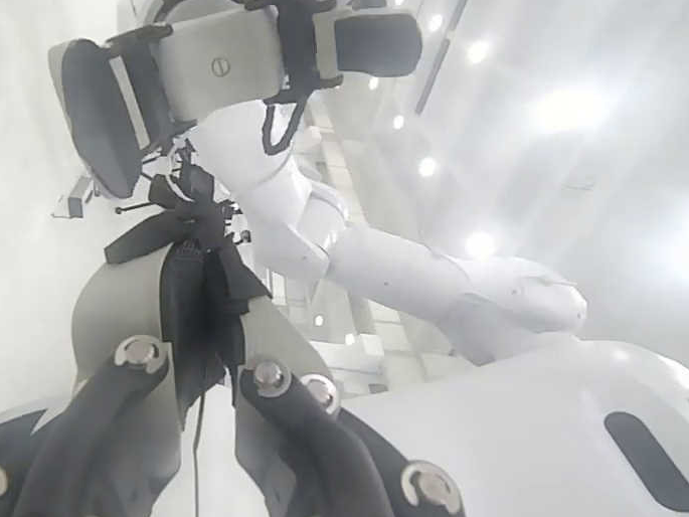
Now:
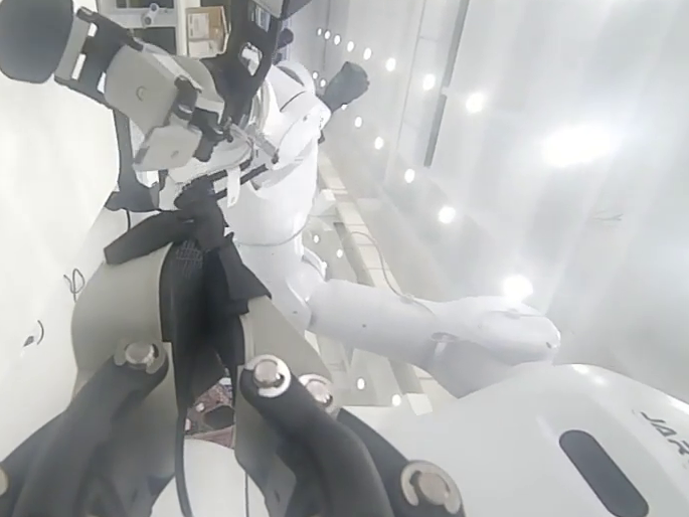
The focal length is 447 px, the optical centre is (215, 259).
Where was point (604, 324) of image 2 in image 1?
hidden
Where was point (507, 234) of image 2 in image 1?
[482, 193]
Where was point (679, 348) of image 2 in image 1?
[615, 316]
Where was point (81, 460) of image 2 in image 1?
on the gripper
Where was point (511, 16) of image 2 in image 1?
out of view
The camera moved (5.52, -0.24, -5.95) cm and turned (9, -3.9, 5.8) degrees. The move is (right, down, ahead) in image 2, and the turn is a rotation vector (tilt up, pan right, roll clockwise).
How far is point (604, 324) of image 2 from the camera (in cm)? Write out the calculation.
In image 1: hidden, so can't triangulate
Estimated depth ≈ 438.0 cm
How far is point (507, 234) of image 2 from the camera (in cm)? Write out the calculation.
In image 1: (482, 193)
Lens distortion: small
With the camera's turn undone = (482, 193) rotated by (-9, 3.9, -5.8) degrees = (516, 233)
Disparity in x = 516 − 507 = 9 px, too small to triangulate
Estimated depth ≈ 504.3 cm
